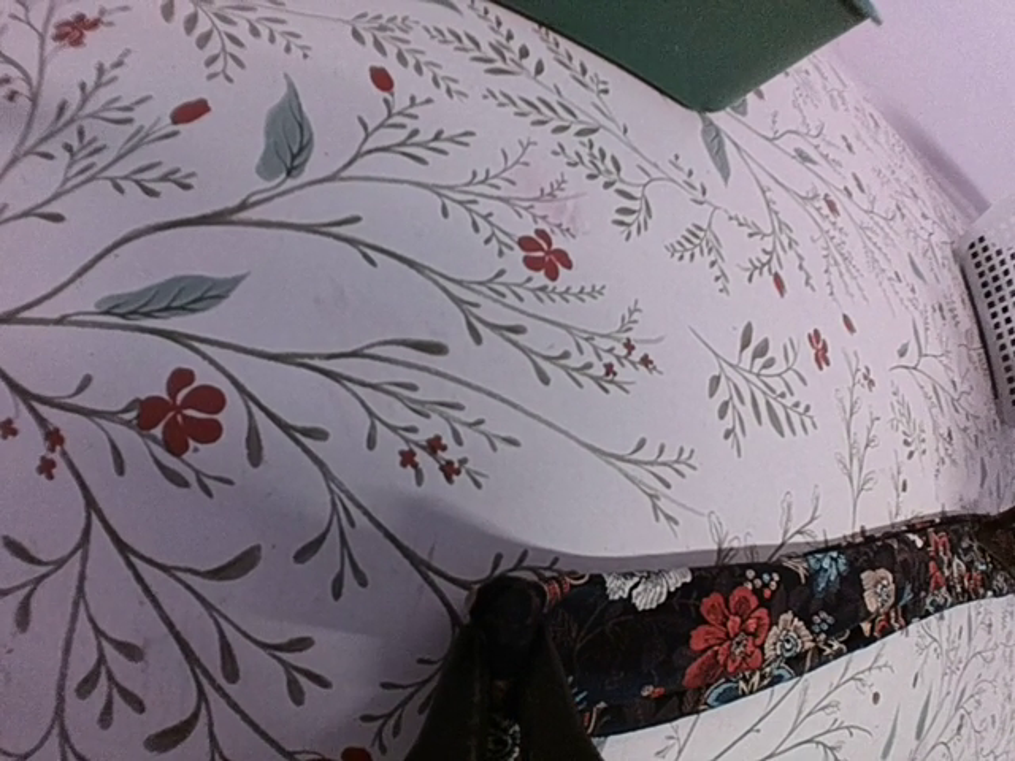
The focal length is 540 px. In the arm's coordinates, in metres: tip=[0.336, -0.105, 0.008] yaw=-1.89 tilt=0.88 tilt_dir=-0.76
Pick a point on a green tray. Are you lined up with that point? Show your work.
Green tray: at (706, 51)
Where the gripper would land if lowered straight down: (490, 641)
Offset right in the picture ≈ 0.067 m
Offset up in the picture ≈ 0.176 m
Picture right, in the arm's axes = (cos(yaw), sin(yaw)) = (cos(-1.89), sin(-1.89)) = (-0.314, -0.949)
Picture up, in the arm's axes = (-sin(yaw), cos(yaw)) = (0.949, -0.314)
Move = offset right · picture right + offset up · picture up = 0.067 · (-0.314, -0.949) + 0.176 · (0.949, -0.314) = (0.146, -0.119) m
Target = tip + move = (0.336, -0.105) + (0.146, -0.119) = (0.482, -0.224) m
Length of the move = √(0.146² + (-0.119)²) = 0.188 m
Lined up (within 0.02 m)? 0.188 ≥ 0.02, so no
